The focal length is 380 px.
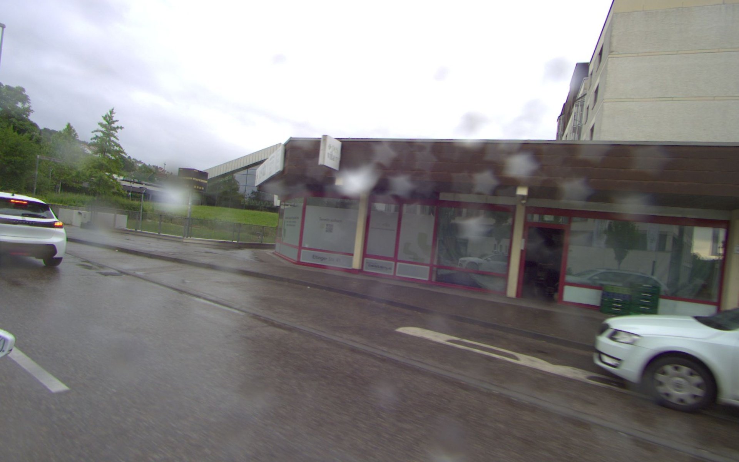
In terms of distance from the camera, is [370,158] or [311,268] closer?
[370,158]

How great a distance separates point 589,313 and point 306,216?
9599 millimetres

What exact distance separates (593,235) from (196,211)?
200ft

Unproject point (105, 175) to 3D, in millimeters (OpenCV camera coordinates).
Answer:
(-27789, -6622, 39772)

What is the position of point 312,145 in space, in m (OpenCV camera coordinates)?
(-1.80, -2.81, 11.60)

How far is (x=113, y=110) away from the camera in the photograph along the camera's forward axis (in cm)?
4051

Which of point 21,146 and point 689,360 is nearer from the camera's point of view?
point 689,360

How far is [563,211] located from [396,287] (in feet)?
17.5

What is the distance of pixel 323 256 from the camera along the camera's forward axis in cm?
1394

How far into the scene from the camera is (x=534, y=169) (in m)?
9.28

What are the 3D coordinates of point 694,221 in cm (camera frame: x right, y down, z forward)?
(847, -49, 996)

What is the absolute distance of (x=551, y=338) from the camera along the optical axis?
6904 mm

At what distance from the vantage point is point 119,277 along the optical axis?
331 inches

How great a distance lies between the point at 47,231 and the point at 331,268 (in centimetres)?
793

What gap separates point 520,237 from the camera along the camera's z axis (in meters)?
11.3

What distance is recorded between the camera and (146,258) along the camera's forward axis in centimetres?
1155

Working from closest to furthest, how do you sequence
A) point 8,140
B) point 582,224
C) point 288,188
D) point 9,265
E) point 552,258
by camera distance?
point 9,265 → point 582,224 → point 552,258 → point 288,188 → point 8,140

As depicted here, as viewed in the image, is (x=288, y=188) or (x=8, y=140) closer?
(x=288, y=188)

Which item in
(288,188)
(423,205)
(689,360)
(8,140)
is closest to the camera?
(689,360)

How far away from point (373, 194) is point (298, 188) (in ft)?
12.6

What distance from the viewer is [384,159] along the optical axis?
10723mm

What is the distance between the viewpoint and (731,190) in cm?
794

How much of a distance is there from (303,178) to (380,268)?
3.92 meters
